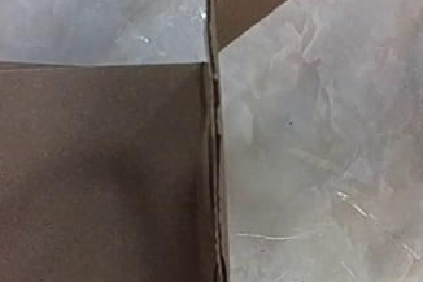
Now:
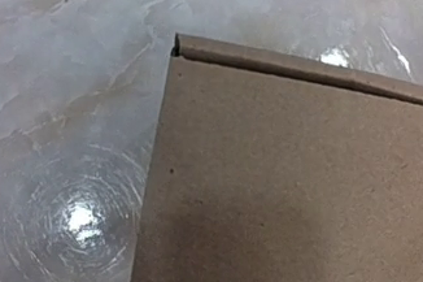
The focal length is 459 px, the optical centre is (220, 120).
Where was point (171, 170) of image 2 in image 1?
moved
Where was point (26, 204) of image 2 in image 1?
out of view
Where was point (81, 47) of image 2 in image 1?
out of view
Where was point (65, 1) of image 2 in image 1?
out of view
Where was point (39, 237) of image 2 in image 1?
out of view
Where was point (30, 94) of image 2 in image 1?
out of view
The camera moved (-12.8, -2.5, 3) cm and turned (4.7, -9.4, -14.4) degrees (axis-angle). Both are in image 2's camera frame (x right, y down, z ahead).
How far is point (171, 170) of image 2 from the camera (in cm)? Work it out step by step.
Match in image 1: it moved, so can't triangulate
Estimated depth ≈ 10.7 cm
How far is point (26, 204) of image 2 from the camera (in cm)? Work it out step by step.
Match in image 1: out of view, so can't triangulate
Estimated depth ≈ 15.8 cm
